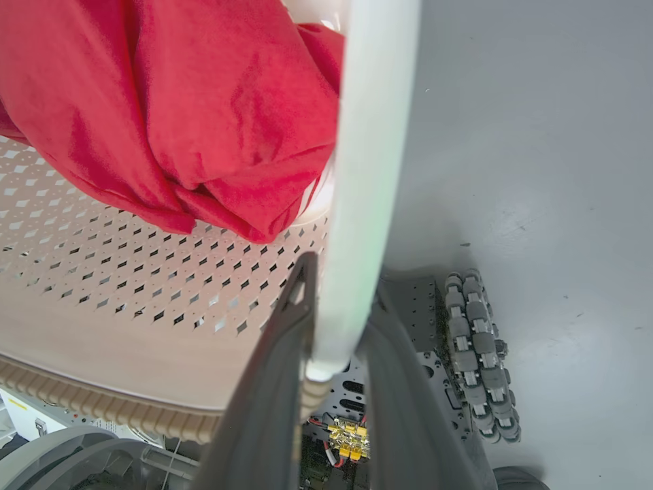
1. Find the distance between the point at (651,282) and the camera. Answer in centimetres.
~38.5 centimetres
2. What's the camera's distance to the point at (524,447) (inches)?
~22.6 inches
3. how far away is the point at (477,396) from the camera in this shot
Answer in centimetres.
~32.3 centimetres
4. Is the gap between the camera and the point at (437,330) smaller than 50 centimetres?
yes
